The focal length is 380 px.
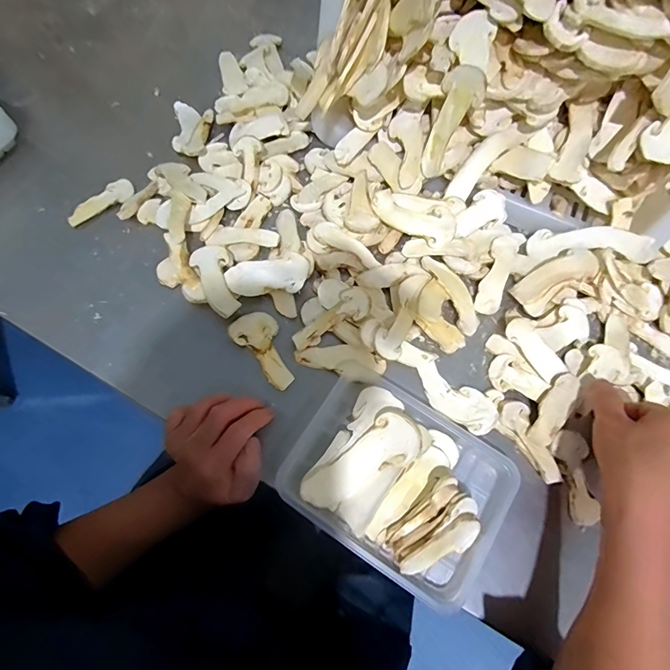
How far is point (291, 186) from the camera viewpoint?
0.447 meters

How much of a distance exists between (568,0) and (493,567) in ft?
1.602

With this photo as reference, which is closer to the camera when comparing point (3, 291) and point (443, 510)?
point (443, 510)

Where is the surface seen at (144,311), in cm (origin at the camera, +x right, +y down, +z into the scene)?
(-19.6, -2.4, 39.4)

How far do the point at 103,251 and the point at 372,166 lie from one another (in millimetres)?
310

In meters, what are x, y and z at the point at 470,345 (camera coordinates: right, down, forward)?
(0.139, 0.011, 0.391)

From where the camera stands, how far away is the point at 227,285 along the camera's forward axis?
39.0cm

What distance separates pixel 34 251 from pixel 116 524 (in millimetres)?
298

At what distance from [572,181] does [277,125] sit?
0.329 m

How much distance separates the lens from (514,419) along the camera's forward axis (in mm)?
360

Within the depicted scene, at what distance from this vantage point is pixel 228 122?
467mm

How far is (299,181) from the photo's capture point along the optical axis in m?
0.454

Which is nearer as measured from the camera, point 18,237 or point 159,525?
point 159,525

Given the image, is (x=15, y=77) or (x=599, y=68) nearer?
(x=599, y=68)

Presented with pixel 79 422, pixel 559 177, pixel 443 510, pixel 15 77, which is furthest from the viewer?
pixel 79 422

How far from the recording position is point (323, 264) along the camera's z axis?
40.1 cm

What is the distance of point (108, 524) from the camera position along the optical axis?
0.343 m

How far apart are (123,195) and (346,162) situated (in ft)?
0.833

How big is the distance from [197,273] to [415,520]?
312 millimetres

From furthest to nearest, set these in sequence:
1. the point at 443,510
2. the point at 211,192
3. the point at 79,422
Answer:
1. the point at 79,422
2. the point at 211,192
3. the point at 443,510

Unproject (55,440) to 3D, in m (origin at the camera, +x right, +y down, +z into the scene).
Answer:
(-0.821, 0.309, 1.121)

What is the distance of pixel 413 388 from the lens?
1.221 ft

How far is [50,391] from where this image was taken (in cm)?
109.4
